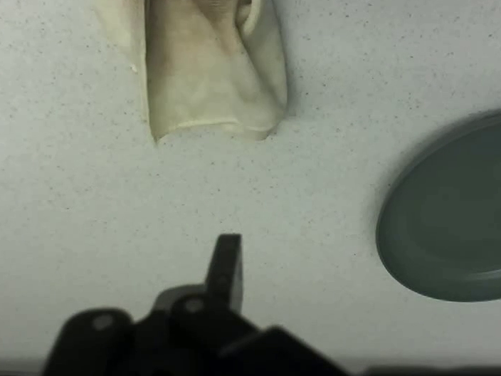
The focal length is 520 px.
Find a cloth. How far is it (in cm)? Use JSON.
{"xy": [207, 61], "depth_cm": 42.0}
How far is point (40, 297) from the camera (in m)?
0.63
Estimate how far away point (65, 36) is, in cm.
42.5
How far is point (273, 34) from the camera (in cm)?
42.0
